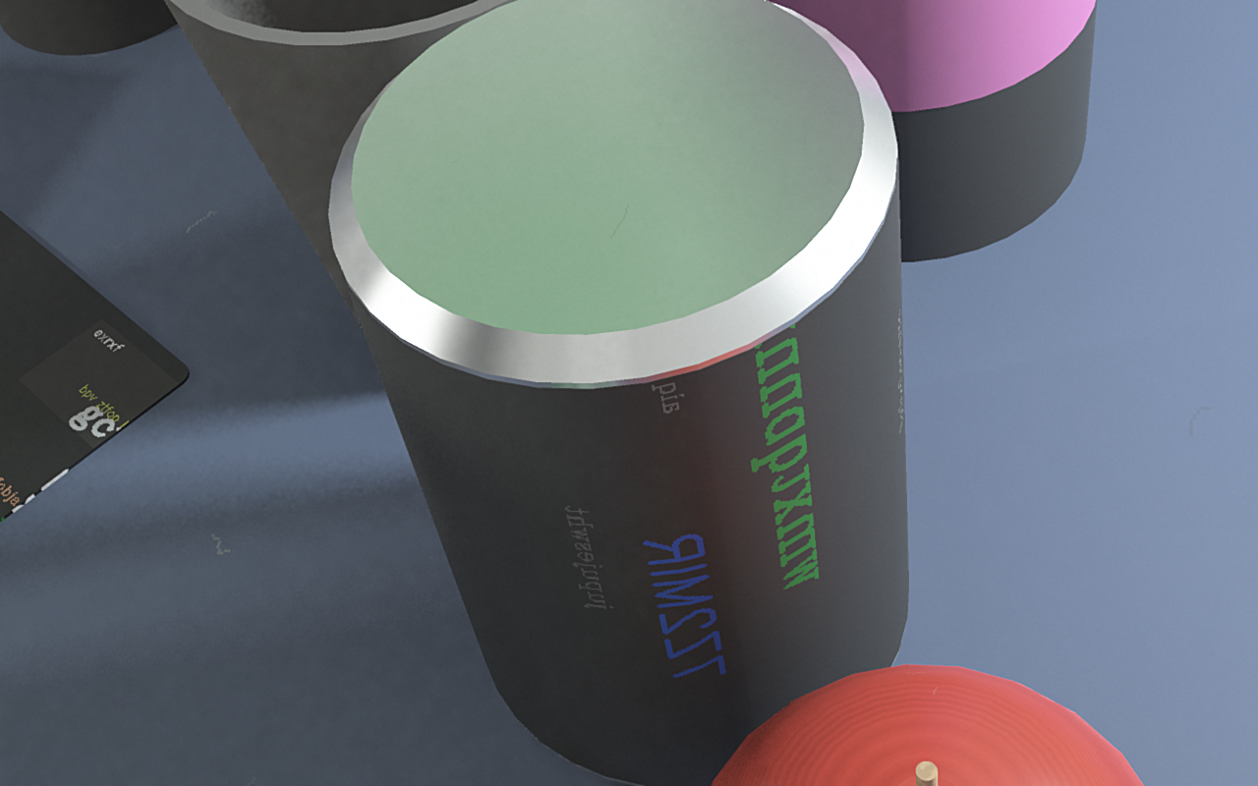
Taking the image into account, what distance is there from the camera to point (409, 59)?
0.915ft

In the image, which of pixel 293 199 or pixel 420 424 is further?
pixel 293 199

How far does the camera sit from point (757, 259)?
8.47 inches

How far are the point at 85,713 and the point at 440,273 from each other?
0.141m

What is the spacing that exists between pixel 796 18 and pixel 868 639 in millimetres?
97

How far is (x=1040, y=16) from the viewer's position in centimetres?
32.3

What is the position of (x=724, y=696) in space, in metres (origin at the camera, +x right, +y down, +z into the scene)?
(0.014, 0.045, 0.268)

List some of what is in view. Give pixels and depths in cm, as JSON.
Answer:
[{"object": "can", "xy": [644, 361], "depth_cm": 21.1}]

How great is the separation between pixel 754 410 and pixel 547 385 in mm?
26

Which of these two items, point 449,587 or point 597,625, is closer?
point 597,625

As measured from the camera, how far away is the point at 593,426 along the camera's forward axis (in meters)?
0.218

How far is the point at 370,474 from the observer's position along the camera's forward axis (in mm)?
345

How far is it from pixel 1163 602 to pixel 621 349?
0.446 ft

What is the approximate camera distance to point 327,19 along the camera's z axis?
35.2 cm

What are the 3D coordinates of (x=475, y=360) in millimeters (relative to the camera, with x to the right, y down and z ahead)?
(-18, -4, 215)

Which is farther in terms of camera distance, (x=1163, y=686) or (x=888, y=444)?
(x=1163, y=686)

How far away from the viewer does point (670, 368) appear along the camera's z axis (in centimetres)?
21.1

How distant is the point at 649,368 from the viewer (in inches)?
8.31
